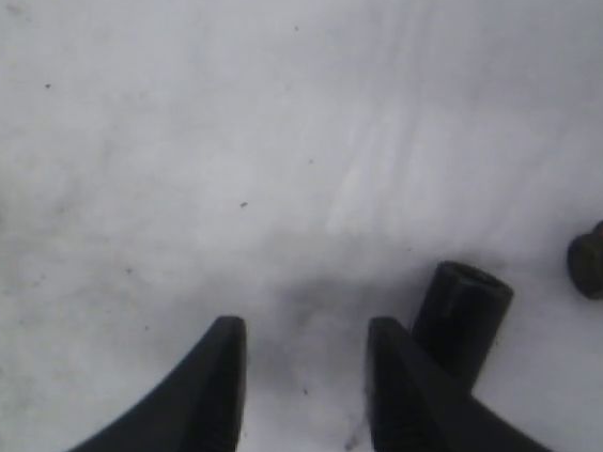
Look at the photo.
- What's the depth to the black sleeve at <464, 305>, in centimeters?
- approximately 12.5 centimeters
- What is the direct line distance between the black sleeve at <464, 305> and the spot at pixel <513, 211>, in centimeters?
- approximately 2.9 centimeters
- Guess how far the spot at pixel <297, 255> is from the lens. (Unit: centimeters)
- approximately 14.2 centimeters
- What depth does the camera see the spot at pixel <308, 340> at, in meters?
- approximately 0.147 meters
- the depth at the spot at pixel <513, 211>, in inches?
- approximately 5.3 inches
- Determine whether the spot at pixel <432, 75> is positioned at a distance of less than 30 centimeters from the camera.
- yes
